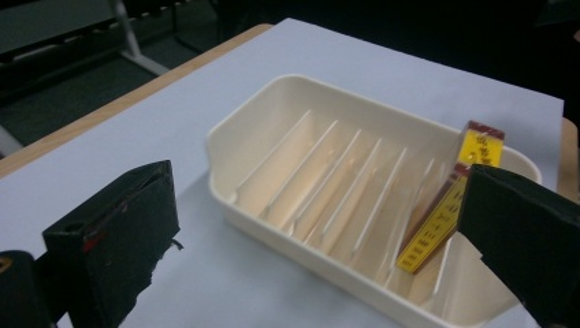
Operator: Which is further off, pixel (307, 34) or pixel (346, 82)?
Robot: pixel (307, 34)
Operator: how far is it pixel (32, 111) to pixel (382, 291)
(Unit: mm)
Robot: about 1800 millimeters
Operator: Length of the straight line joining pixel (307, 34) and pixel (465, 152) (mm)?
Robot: about 474 millimeters
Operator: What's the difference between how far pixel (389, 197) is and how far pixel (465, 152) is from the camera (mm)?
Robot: about 124 millimeters
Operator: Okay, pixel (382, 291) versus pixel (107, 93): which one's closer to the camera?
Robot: pixel (382, 291)
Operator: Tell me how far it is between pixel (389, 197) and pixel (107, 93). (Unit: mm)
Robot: about 1653 millimeters
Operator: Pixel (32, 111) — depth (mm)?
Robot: about 1404 millimeters
